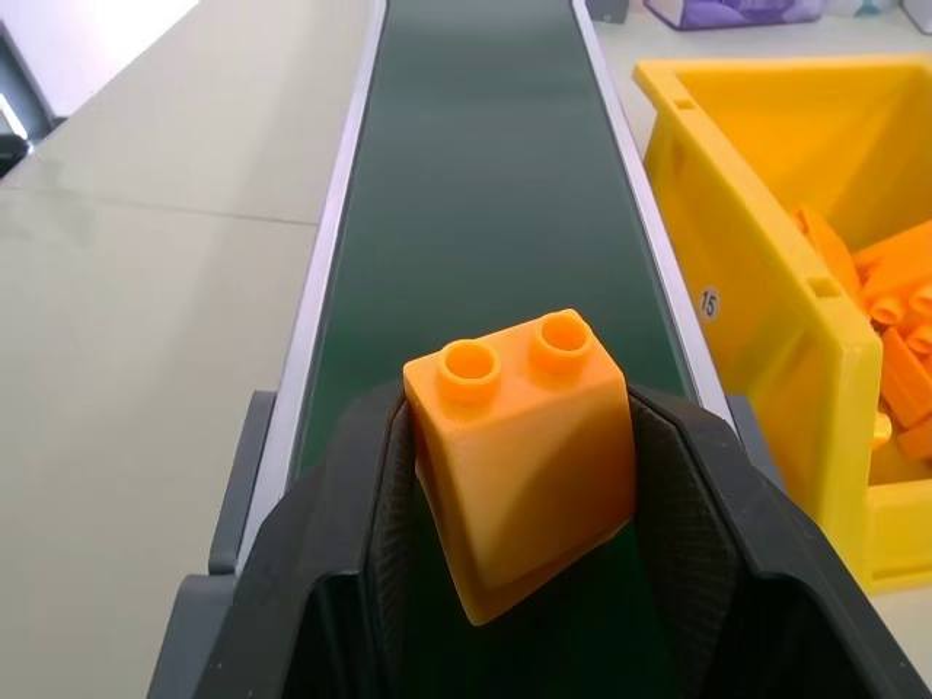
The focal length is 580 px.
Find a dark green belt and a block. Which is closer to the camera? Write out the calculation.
Dark green belt: pixel (474, 175), depth ~ 16.8 cm
Block: pixel (520, 453), depth ~ 8.4 cm
Comparison: 8.4 < 16.8
Closer: block
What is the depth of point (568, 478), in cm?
8.9
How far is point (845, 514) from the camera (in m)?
0.127
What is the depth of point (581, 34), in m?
0.236
